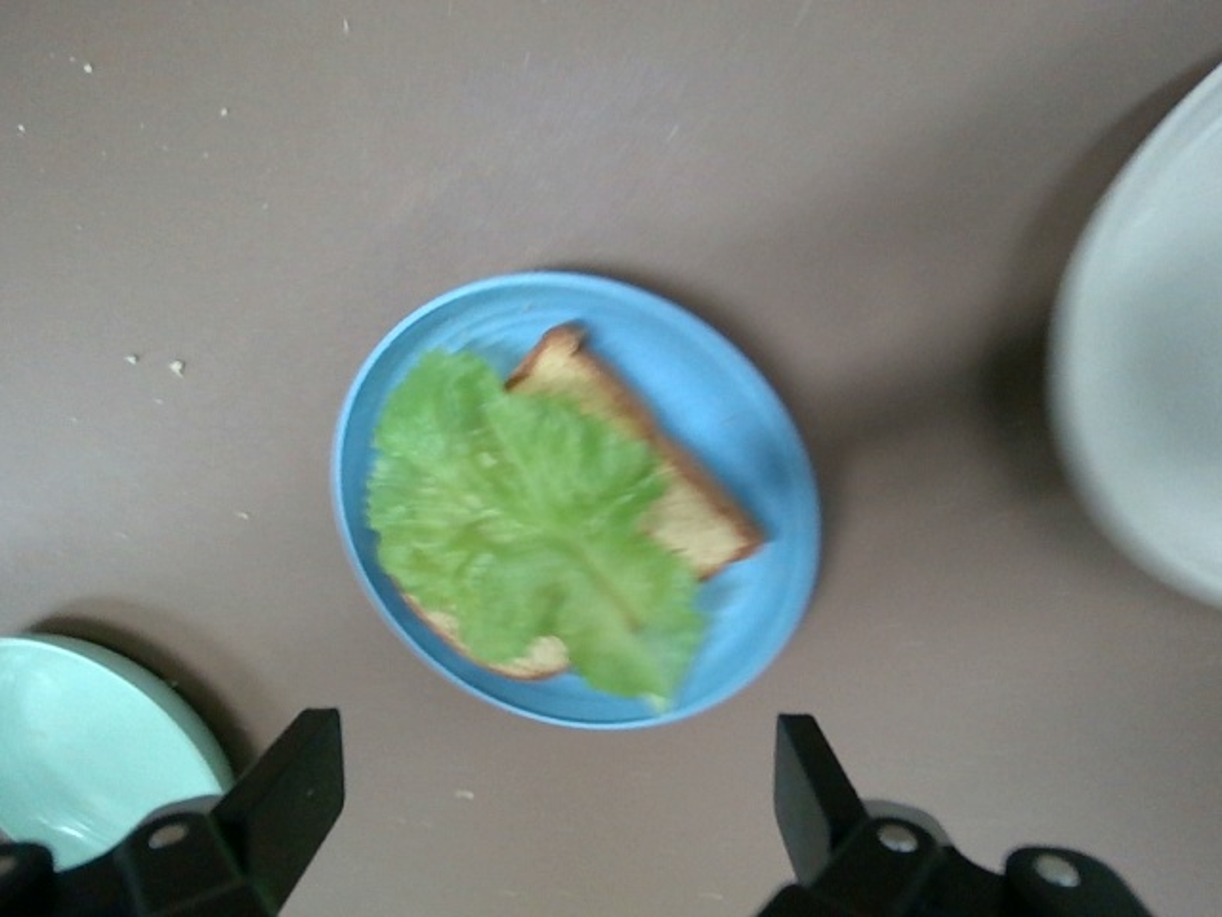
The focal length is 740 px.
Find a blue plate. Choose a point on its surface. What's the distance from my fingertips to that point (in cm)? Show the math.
Where the fingertips would meet: pixel (567, 730), depth ≈ 16.4 cm
Blue plate: pixel (707, 392), depth ≈ 26.2 cm
Ahead = object depth − fingertip depth = 26.2 − 16.4 = 9.8 cm
Right of the fingertips ≈ 4.3 cm
Down from the fingertips ≈ -8.4 cm
Straight-line distance = √(ahead² + right² + down²) = √(9.8² + 4.3² + (-8.4)²) = 13.6 cm
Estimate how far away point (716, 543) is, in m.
0.27
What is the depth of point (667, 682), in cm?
28.7
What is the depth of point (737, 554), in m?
0.27
